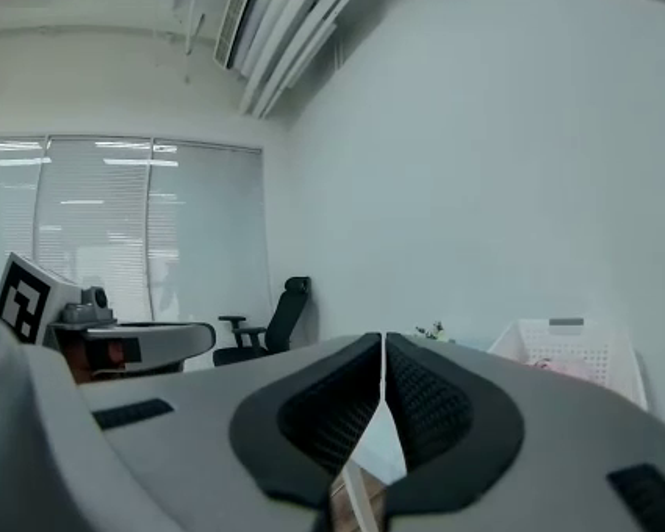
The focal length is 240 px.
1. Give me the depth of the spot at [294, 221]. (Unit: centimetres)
~244.3cm
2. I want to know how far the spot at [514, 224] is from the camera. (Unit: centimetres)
~65.5cm
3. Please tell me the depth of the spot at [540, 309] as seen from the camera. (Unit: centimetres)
~62.2cm
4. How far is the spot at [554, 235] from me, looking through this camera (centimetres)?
~54.3cm
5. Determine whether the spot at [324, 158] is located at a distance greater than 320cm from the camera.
no
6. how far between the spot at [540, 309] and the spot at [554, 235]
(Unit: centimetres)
~25.8cm
